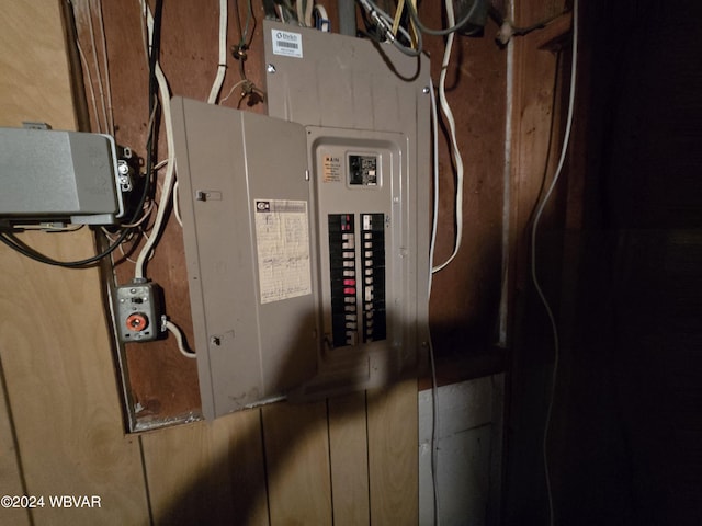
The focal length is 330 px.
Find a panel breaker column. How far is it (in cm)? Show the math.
Position in the image: (343, 279)
Opposite edges: (341, 214), (344, 345)
Span in pixels = sqrt((344 - 341)^2 + (345 - 214)^2) = 131 px
True span ≈ 29.0 cm
Depth = focal length * true span / span in pixels = 330 * 29.0 / 131 = 73.1 cm
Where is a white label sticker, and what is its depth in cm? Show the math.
Position in the image: (282, 249)
Opposite edges: (280, 199), (285, 298)
Span in pixels = sqrt((285 - 280)^2 + (298 - 199)^2) = 99 px
True span ≈ 19.2 cm
Depth = focal length * true span / span in pixels = 330 * 19.2 / 99 = 64.0 cm
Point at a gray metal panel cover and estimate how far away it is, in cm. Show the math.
Position in the image: (352, 122)
Opposite edges: (339, 36), (398, 372)
Span in pixels = sqrt((398 - 339)^2 + (372 - 36)^2) = 341 px
True span ≈ 73.5 cm
Depth = focal length * true span / span in pixels = 330 * 73.5 / 341 = 71.1 cm
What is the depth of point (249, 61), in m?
0.717
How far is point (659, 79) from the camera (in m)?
0.650
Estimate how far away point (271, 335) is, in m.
0.632
